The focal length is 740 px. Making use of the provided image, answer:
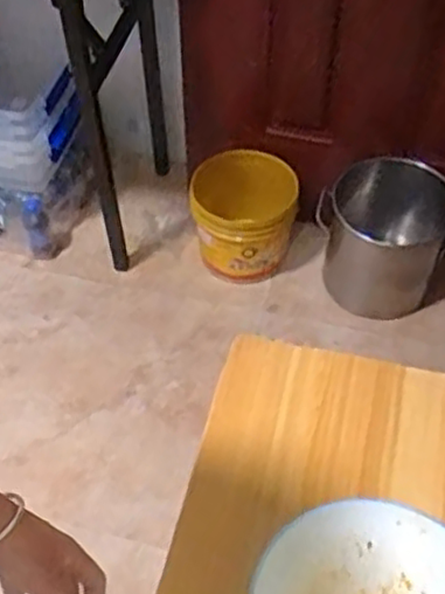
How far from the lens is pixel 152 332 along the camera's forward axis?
5.322 feet

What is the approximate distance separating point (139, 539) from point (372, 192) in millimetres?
916

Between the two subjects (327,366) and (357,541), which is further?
(327,366)

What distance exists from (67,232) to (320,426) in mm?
1306

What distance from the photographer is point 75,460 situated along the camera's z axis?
1443 mm

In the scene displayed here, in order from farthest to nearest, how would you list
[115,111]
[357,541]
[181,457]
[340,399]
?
1. [115,111]
2. [181,457]
3. [340,399]
4. [357,541]

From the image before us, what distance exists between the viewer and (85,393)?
5.069 ft

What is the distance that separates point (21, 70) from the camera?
1.687m

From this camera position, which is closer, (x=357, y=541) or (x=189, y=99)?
(x=357, y=541)

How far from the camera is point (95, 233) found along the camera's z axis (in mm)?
1762

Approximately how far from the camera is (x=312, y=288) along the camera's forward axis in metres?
1.694

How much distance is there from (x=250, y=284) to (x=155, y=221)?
0.299 metres

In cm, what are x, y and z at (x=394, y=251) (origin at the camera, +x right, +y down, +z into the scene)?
(33.0, -8.1, 148.6)

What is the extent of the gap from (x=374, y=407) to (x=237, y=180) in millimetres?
1004

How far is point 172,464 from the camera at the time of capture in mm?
1407

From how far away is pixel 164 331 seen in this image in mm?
1623

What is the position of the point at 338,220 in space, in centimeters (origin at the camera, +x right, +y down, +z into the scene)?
(23.2, -14.9, 155.8)

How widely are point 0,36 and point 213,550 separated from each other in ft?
4.788

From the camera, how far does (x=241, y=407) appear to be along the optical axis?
661mm

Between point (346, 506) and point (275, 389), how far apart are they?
0.467ft

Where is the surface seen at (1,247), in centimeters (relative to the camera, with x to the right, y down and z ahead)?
(-52.6, -11.4, 175.3)

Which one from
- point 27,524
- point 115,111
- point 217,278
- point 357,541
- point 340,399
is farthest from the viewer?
point 115,111
